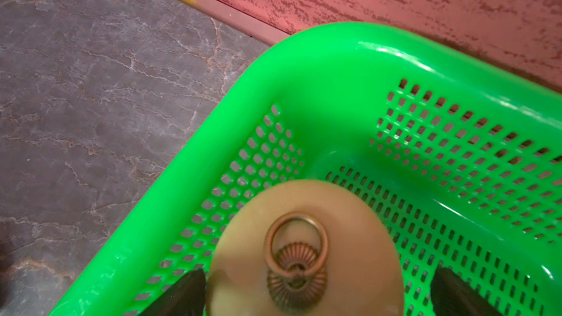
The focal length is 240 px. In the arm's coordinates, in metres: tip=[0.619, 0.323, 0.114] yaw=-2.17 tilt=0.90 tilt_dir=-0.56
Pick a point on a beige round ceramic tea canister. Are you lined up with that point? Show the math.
Beige round ceramic tea canister: at (305, 280)
Spot straight below the gripper: (315, 285)
Error right in the picture ~ -0.003 m
Error up in the picture ~ 0.003 m
Picture right, in the arm's axes = (cos(yaw), sin(yaw)) = (cos(-2.17), sin(-2.17)) = (-0.564, -0.826)
Picture up, in the arm's axes = (-sin(yaw), cos(yaw)) = (0.826, -0.564)
Move = error right * picture right + error up * picture up = -0.003 * (-0.564, -0.826) + 0.003 * (0.826, -0.564) = (0.004, 0.001) m
Goal = tip + move = (0.619, 0.323) + (0.004, 0.001) = (0.623, 0.324) m
Length of the move = sqrt(0.004**2 + 0.001**2) = 0.004 m
Lined up (within 0.02 m)? 0.004 < 0.02, so yes
